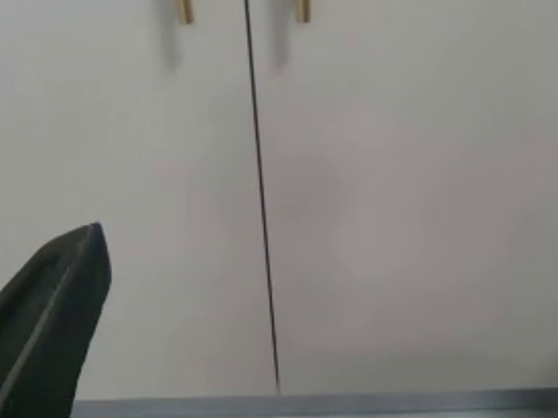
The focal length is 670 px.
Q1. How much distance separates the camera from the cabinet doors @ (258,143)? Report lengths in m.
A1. 0.571 m

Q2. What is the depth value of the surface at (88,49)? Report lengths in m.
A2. 0.518 m

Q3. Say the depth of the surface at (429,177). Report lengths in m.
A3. 0.592 m

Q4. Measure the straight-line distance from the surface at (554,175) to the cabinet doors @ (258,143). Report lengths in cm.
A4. 26.7 cm

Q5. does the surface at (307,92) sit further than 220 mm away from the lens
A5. yes

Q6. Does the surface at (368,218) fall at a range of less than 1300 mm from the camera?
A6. yes

